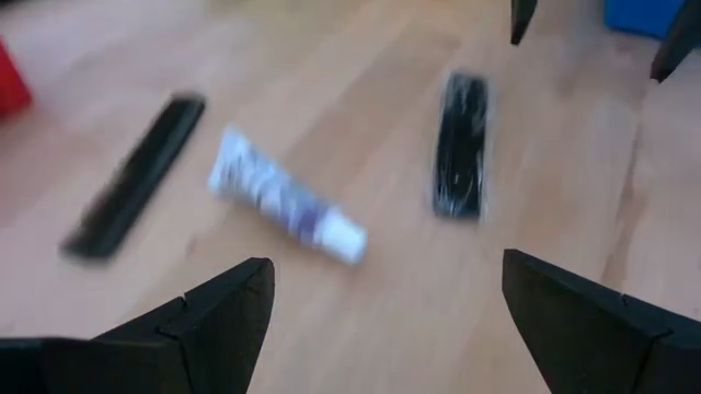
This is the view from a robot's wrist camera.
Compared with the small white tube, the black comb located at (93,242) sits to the left in the photo.
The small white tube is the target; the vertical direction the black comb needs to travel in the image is up.
